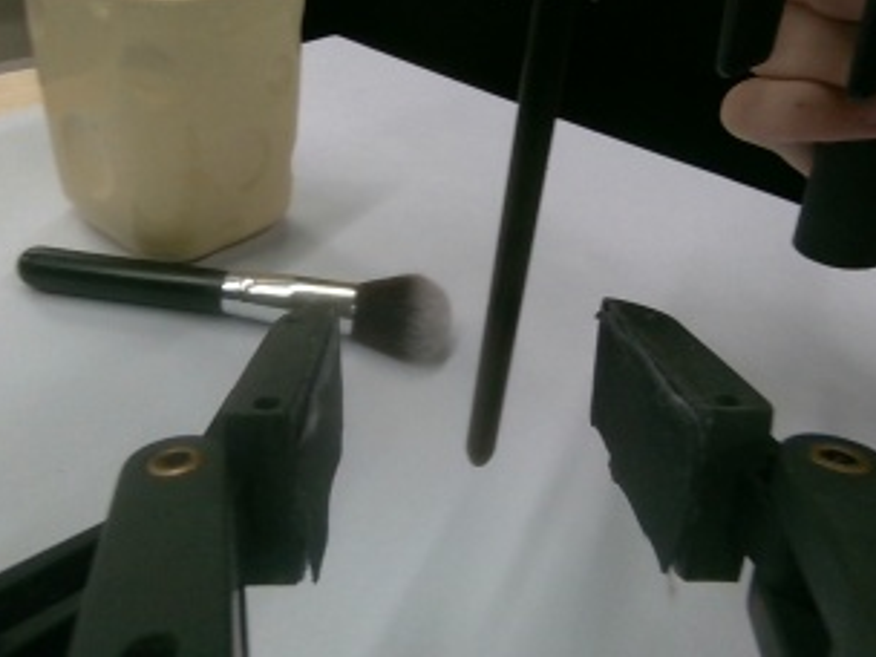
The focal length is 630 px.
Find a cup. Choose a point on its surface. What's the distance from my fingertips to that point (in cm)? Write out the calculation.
Where the fingertips would meet: pixel (463, 353), depth ≈ 11.4 cm
Cup: pixel (165, 96), depth ≈ 21.4 cm
Ahead = object depth − fingertip depth = 21.4 − 11.4 = 10.0 cm
Right of the fingertips ≈ -9.4 cm
Down from the fingertips ≈ -8.2 cm
Distance = √(ahead² + right² + down²) = √(10.0² + (-9.4)² + (-8.2)²) = 16.0 cm
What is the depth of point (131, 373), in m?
0.217
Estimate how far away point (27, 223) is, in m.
0.271
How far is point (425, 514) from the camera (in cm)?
19.4
